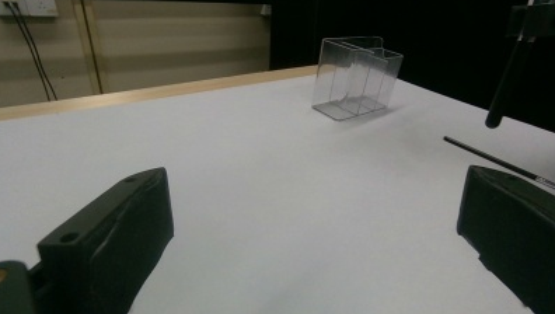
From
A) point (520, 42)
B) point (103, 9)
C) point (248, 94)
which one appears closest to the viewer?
point (520, 42)

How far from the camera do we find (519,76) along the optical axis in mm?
245

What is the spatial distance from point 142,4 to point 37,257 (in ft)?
4.640

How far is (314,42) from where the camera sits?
1.216m

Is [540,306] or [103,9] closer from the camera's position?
[540,306]

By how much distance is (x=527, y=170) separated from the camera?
0.368 metres

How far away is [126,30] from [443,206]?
1460 millimetres

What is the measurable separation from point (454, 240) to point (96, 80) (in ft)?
4.915

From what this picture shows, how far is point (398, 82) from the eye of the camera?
2.070ft

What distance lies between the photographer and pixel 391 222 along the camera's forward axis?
0.865ft

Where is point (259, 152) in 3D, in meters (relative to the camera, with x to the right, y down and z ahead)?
(-0.019, -0.005, 0.339)

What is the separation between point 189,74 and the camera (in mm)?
1637

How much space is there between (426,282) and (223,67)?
1696 mm

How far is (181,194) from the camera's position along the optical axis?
0.265 metres

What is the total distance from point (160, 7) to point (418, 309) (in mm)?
1550

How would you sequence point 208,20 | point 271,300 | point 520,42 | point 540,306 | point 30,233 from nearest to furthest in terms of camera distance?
point 540,306
point 271,300
point 30,233
point 520,42
point 208,20

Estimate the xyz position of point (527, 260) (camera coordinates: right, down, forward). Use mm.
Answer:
(57, 23, 67)

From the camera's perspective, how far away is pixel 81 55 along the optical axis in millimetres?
1261

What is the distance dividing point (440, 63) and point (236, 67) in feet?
3.950

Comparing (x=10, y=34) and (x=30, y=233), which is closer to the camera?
(x=30, y=233)

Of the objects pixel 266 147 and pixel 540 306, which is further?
pixel 266 147

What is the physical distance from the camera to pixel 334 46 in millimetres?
399

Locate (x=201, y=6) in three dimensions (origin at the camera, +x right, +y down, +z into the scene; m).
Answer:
(-0.373, -0.739, 1.498)
